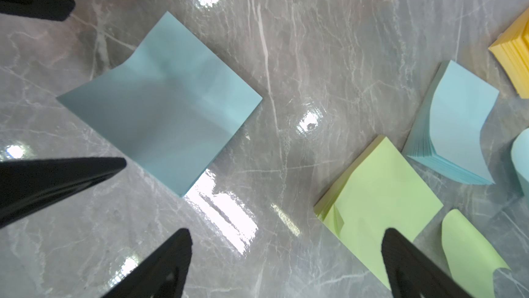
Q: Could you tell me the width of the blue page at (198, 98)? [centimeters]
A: Around 7.8 cm.
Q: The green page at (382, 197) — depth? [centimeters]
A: Around 15.7 cm.
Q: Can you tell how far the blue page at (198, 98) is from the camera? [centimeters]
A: Around 13.9 cm.
